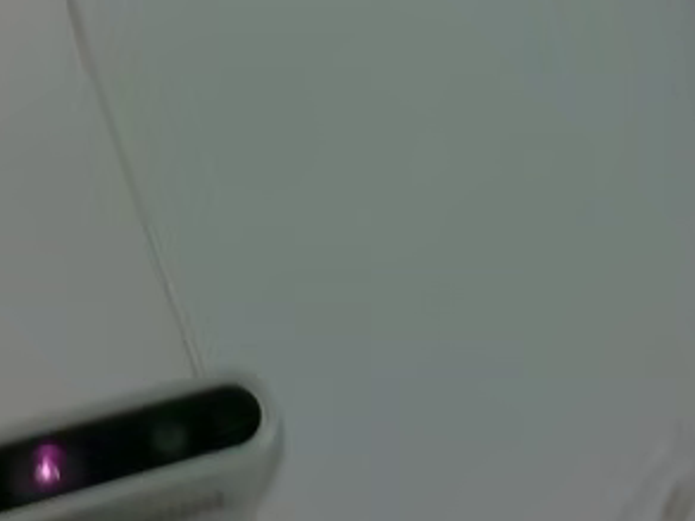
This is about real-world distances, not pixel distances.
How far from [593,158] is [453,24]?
0.338ft

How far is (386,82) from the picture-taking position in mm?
743

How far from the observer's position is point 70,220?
72.5 centimetres

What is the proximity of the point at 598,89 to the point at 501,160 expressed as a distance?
65mm

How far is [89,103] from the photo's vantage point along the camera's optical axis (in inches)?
28.50

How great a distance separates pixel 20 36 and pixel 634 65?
1.044ft

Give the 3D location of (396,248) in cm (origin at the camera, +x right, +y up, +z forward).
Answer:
(2.5, 0.6, 74.5)

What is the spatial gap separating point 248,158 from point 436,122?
10.0 cm

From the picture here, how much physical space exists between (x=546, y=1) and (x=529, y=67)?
0.04 meters

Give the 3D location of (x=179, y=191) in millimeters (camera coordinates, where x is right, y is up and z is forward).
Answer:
(-85, 35, 731)

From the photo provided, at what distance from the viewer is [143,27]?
0.73 metres

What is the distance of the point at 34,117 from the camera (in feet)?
2.37

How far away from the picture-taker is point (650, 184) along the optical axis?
2.502ft

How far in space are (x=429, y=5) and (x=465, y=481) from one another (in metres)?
0.25

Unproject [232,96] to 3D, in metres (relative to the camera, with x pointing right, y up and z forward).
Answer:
(-0.059, 0.084, 0.732)

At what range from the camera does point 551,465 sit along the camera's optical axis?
2.480 ft

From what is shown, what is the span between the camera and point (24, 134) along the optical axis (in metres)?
0.72

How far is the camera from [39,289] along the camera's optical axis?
0.72m
